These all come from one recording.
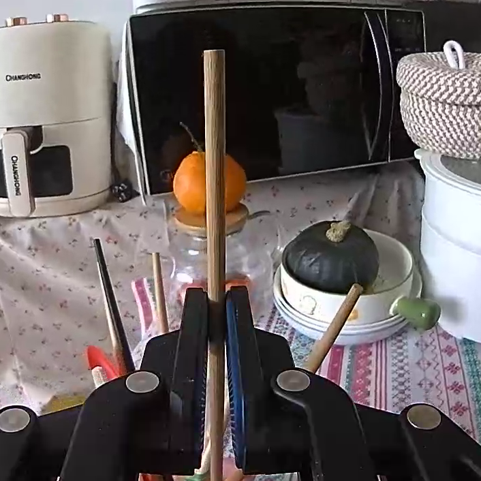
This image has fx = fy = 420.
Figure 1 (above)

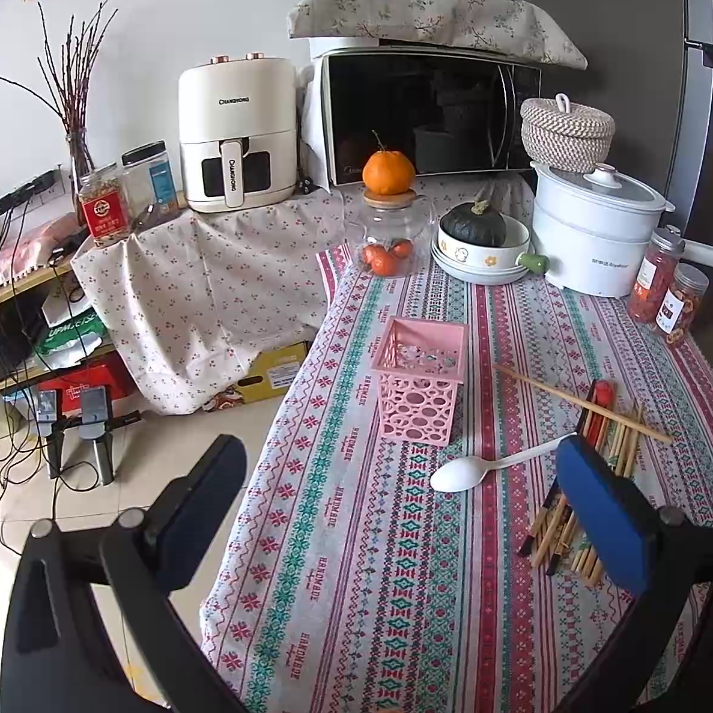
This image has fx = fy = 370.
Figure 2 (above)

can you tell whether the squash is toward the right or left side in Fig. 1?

Right.

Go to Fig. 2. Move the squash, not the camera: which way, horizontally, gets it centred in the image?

Left.

